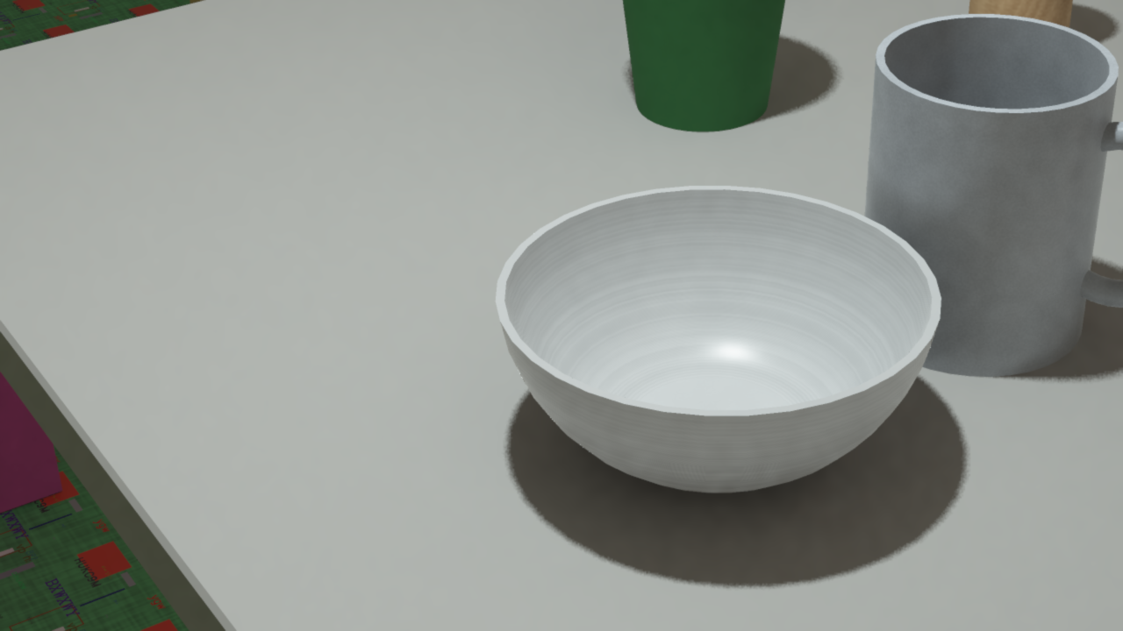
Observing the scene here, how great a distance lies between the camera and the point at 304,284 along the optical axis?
2.491 feet

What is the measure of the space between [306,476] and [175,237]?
0.597ft

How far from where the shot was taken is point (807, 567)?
60.5 cm

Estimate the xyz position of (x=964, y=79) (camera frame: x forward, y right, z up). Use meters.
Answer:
(0.719, 0.150, 0.088)

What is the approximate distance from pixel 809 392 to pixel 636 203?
0.09m

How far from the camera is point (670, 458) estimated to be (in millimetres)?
593

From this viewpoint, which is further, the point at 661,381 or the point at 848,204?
the point at 848,204

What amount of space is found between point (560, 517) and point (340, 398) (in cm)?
10.6

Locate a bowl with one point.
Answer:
(718, 331)

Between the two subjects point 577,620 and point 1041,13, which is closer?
point 577,620

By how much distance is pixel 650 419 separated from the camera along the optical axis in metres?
0.58

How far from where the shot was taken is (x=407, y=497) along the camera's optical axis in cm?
64.0

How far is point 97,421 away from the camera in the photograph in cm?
68.2

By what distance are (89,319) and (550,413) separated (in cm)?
21.8

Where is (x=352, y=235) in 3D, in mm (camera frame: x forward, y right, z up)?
(792, -86, 33)

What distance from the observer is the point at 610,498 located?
2.091ft

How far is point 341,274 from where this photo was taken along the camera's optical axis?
765 millimetres

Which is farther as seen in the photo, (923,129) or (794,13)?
(794,13)
